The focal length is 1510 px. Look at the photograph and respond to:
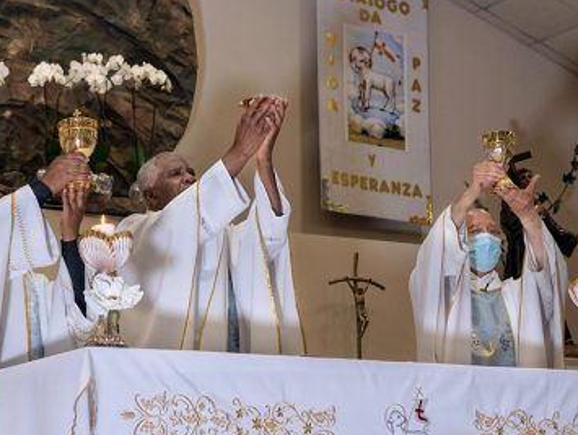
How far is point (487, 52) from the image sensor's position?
15.6 metres

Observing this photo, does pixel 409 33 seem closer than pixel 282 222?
No

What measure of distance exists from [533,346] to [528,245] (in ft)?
1.54

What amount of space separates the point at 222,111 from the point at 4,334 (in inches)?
326

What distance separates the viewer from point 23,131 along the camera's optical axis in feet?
42.0

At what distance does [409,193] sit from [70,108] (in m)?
3.46

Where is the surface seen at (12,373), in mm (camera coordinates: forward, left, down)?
(5134, 955, 538)

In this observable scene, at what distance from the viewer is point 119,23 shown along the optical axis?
13.5 meters

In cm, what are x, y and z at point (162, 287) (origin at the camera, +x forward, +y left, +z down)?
(596, 50, 28)

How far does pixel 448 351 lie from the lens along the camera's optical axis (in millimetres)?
6682

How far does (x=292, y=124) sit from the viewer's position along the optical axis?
47.0 ft

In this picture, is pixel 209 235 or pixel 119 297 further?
pixel 209 235

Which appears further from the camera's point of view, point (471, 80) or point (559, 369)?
point (471, 80)

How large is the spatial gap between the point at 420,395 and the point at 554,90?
10823 millimetres

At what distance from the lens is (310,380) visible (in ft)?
17.0

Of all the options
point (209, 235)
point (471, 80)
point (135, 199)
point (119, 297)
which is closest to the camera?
point (119, 297)

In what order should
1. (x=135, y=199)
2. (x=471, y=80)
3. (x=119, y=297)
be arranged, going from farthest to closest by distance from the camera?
(x=471, y=80) > (x=135, y=199) > (x=119, y=297)

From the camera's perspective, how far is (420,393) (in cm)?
545

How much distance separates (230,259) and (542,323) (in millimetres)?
1631

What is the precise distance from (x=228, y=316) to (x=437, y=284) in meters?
1.07

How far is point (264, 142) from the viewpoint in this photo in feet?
18.9

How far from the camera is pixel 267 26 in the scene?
14441 mm

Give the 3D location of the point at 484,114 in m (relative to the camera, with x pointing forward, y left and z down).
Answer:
(15.47, -1.97, -1.03)
